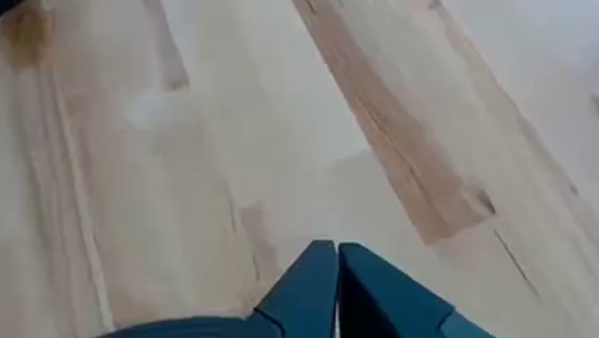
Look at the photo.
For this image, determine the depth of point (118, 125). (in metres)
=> 0.387 metres
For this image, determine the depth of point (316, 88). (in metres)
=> 0.375 metres
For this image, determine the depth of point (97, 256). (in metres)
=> 0.343 metres
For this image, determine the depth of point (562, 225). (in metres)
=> 0.307 metres
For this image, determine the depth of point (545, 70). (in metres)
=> 0.354 metres
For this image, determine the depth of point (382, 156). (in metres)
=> 0.344 metres
